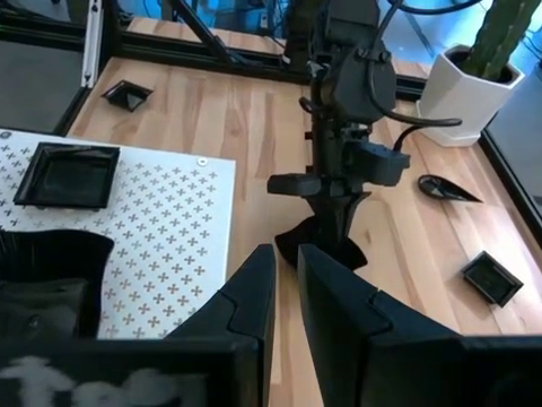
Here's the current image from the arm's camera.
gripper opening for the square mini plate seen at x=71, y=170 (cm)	6.3
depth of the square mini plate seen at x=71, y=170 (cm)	28.7
